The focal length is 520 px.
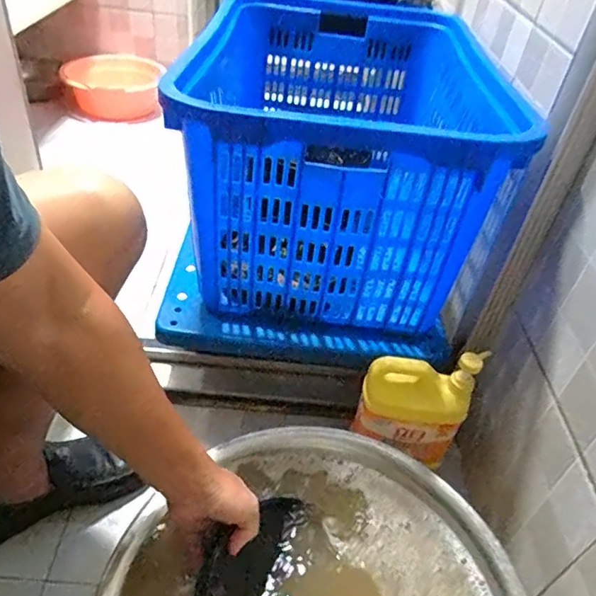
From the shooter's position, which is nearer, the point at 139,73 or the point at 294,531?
the point at 294,531

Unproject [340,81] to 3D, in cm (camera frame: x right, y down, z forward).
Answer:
(9.3, -47.8, 113.7)

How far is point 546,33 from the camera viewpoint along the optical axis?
29.65 inches

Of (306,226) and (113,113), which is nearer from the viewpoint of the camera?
(306,226)

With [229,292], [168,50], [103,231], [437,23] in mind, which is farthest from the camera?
[168,50]

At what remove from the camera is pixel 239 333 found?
804 millimetres

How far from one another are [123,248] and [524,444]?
22.69 inches

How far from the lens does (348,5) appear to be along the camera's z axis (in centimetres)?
108.2

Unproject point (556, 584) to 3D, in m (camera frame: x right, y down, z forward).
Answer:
(0.289, 0.319, 0.593)

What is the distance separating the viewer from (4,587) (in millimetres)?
654

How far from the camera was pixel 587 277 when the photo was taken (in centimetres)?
61.0

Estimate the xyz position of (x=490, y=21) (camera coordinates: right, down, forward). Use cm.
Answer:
(35.9, -51.5, 96.7)

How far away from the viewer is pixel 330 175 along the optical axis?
62.7cm

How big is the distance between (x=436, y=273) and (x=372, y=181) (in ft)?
0.652

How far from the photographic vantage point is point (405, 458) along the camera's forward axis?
697 millimetres

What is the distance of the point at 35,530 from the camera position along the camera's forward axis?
27.35 inches

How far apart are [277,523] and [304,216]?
0.384 meters

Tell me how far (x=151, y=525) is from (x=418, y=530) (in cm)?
32.3

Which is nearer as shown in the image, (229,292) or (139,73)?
(229,292)

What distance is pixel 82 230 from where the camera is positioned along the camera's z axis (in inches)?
20.87

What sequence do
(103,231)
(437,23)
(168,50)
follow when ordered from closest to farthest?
(103,231) < (437,23) < (168,50)

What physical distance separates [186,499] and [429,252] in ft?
1.457

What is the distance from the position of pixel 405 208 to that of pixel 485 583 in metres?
0.453
